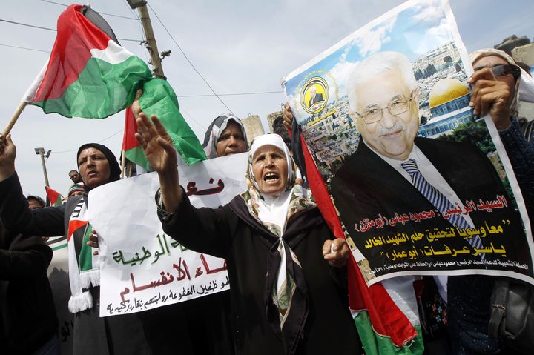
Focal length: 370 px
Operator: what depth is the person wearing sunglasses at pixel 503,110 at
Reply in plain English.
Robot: It's roughly 45.2 inches from the lens.
